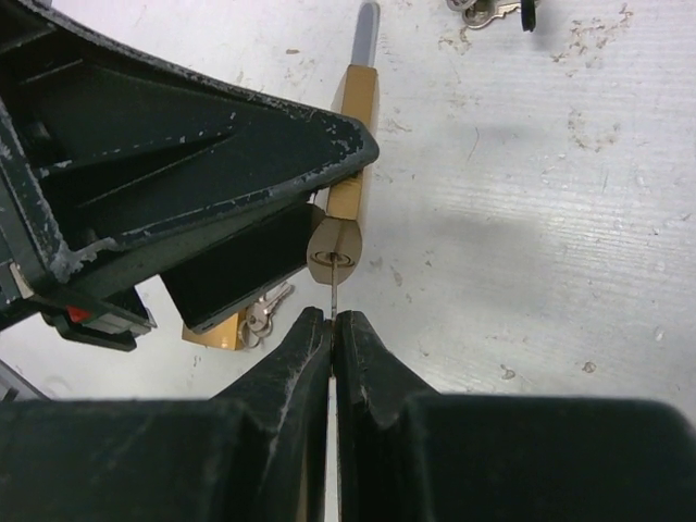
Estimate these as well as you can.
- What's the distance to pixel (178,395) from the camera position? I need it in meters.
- 0.367 m
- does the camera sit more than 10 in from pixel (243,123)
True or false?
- False
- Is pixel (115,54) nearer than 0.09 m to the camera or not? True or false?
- False
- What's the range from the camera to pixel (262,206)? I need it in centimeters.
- 11.5 cm
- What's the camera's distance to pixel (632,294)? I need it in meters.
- 0.212 m
